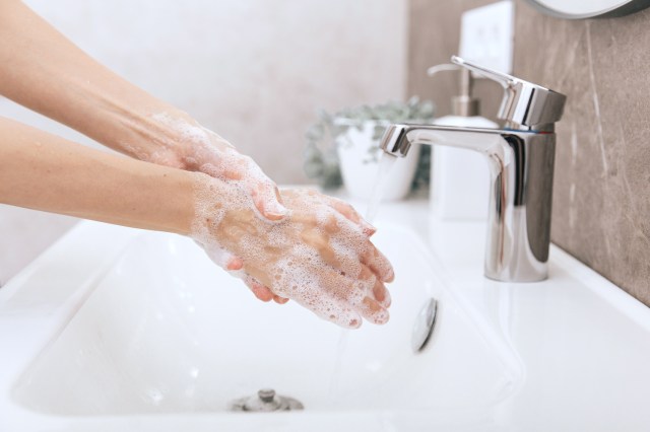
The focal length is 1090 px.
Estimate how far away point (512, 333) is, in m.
0.82
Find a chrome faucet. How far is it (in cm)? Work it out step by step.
Position in the image: (507, 171)
Endpoints: (480, 66), (533, 281)
Span in the image = sqrt((533 - 480)**2 + (281 - 66)**2) = 221 px
True span ~ 18.3 cm
Depth = focal length * true span / span in the image = 1090 * 18.3 / 221 = 90.3 cm
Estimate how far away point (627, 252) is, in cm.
87.8
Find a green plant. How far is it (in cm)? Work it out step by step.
Position in the image: (356, 120)
Endpoints: (305, 154), (433, 112)
Span in the image = sqrt((433 - 305)**2 + (154 - 112)**2) = 135 px
True span ~ 16.1 cm
Depth = focal length * true span / span in the image = 1090 * 16.1 / 135 = 130.0 cm
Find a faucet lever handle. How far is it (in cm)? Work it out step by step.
Position in the image: (522, 99)
Endpoints: (452, 56), (557, 121)
Span in the image = sqrt((557 - 452)**2 + (121 - 56)**2) = 123 px
True span ~ 9.8 cm
Depth = focal length * true span / span in the image = 1090 * 9.8 / 123 = 86.8 cm
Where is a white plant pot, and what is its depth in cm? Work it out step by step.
Position in the image: (368, 164)
Endpoints: (337, 138), (409, 191)
Span in the image = sqrt((409 - 337)**2 + (191 - 138)**2) = 89 px
True span ~ 10.2 cm
Depth = focal length * true span / span in the image = 1090 * 10.2 / 89 = 124.9 cm
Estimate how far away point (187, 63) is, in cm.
161.6
